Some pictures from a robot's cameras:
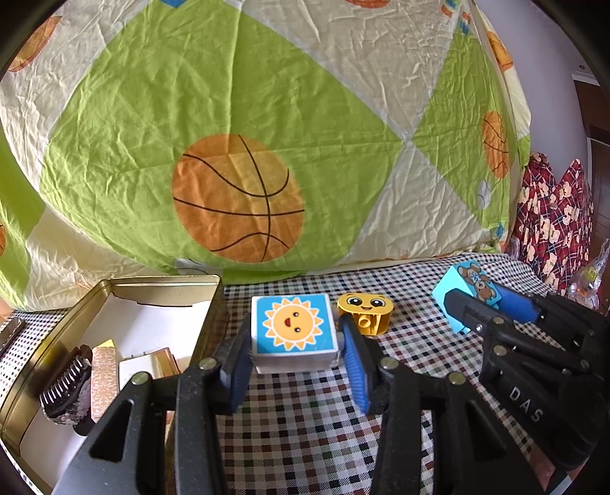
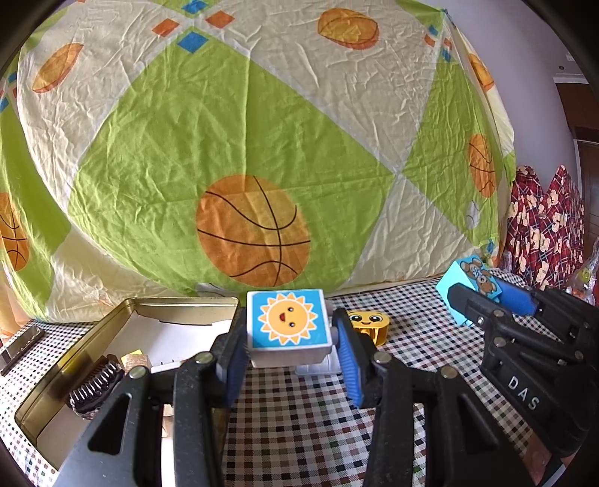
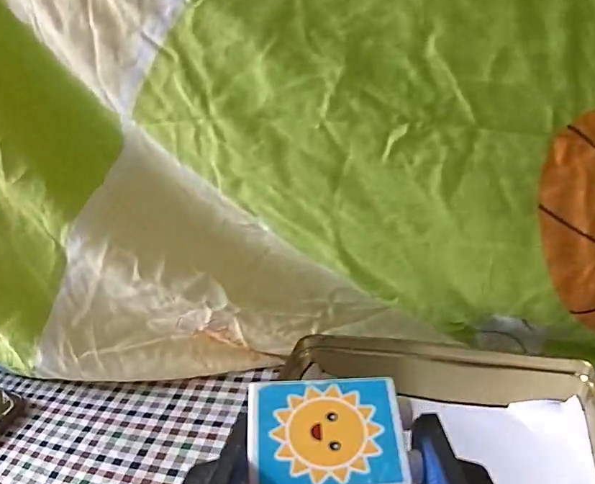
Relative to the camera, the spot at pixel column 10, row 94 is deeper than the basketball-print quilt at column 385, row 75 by 3cm.
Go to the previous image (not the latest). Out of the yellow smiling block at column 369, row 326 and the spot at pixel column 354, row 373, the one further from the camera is the yellow smiling block at column 369, row 326.
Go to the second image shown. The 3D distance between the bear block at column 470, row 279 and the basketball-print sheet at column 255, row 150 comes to 27cm.
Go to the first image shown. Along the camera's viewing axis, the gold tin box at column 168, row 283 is 26cm out.
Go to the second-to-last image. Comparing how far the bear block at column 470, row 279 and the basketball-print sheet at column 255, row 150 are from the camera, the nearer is the bear block.
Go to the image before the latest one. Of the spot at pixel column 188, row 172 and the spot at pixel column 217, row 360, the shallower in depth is the spot at pixel column 217, row 360.
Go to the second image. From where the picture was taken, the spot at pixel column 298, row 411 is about 17cm away.
